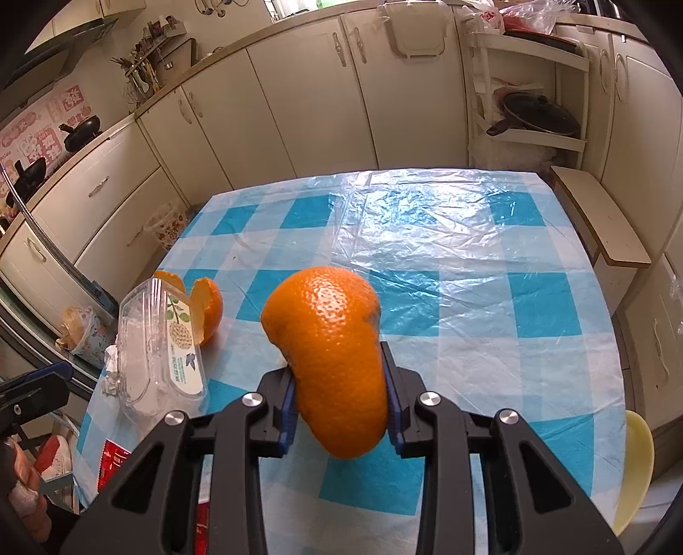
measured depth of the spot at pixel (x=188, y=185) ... 1210 millimetres
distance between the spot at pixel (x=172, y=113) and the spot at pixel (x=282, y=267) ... 1258 millimetres
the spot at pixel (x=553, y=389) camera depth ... 114 millimetres
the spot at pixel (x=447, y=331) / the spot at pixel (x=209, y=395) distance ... 181 millimetres
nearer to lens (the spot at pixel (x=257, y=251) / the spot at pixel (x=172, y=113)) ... the spot at pixel (x=257, y=251)
